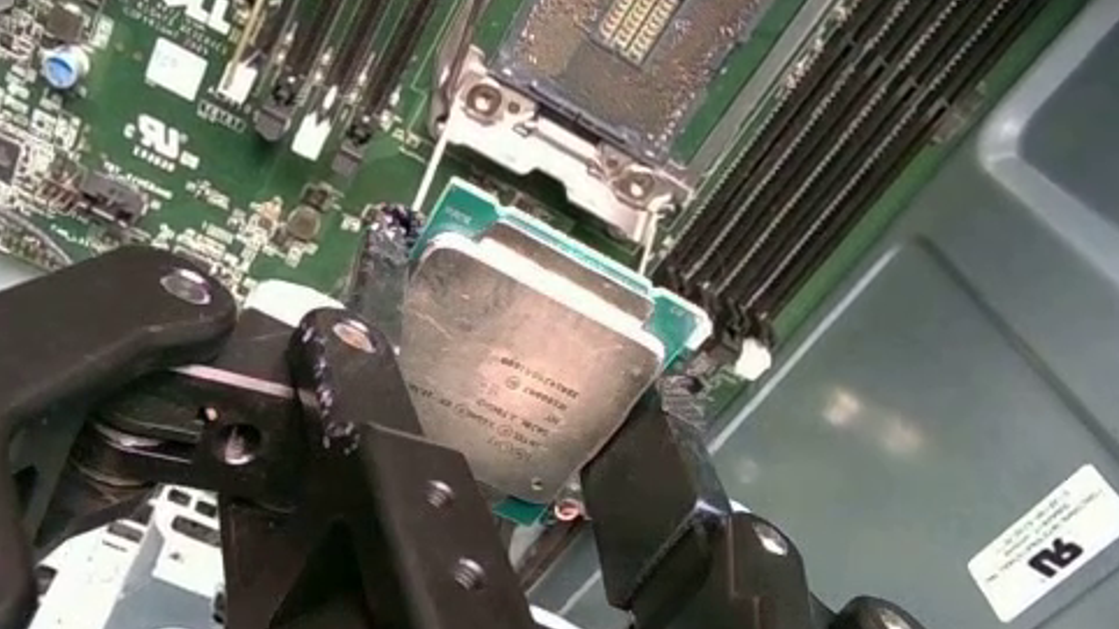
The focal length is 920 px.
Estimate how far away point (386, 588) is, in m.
0.08
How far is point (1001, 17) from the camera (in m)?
0.22
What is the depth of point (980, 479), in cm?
18.9
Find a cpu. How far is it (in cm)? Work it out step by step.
Position in the image: (528, 370)
Endpoints: (404, 293), (621, 422)
Size in the image = √((621 − 404)² + (422 − 293)²) = 252 px
Real size ≈ 4.2 cm
Depth = focal length × real size ÷ size in the image = 920 × 4.2 ÷ 252 = 15.3 cm
